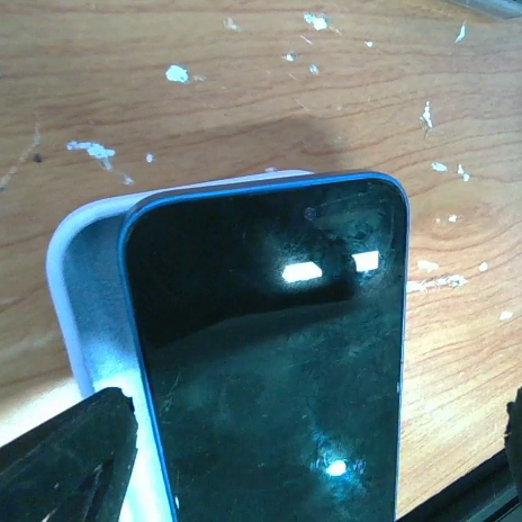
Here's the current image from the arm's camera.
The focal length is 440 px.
EE-frame delta to the phone at column 267, row 286:
Left by 1.3 cm, then up by 2.0 cm, then forward by 2.0 cm
